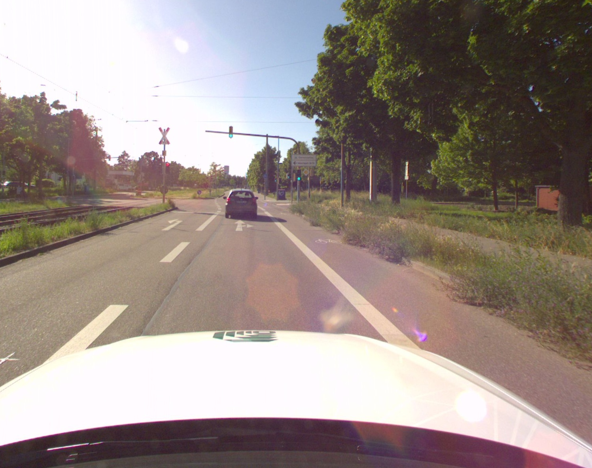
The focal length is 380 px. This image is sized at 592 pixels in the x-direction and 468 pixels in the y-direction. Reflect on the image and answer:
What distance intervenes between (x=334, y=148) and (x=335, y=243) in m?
19.6

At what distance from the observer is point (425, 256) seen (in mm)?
8049

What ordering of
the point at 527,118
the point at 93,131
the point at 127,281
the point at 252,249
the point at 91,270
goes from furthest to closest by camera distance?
the point at 93,131
the point at 527,118
the point at 252,249
the point at 91,270
the point at 127,281

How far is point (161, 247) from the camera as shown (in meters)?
9.68

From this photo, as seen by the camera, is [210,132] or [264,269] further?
[210,132]

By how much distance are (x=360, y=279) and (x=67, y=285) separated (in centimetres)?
478

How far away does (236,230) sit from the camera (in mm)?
14176

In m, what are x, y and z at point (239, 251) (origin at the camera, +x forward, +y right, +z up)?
(9.35, -1.42, -0.42)

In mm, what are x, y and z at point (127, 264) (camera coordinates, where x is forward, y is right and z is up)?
(7487, -3435, -614)

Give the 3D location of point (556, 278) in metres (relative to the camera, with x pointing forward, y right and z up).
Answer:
(4.81, 2.81, -0.44)

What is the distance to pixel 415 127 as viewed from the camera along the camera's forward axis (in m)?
12.8

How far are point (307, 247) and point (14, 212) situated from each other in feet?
59.5

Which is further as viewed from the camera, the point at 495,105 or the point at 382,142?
the point at 382,142

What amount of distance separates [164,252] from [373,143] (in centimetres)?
1477

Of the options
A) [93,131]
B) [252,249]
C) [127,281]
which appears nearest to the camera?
[127,281]

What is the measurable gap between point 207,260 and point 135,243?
3216 mm

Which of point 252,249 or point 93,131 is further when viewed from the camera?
point 93,131

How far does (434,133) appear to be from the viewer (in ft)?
46.0

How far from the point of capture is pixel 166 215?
820 inches

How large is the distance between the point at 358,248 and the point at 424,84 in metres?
4.98

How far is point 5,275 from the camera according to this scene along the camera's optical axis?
20.2 ft

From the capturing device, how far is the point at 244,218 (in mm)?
20019

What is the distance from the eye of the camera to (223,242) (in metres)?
10.9
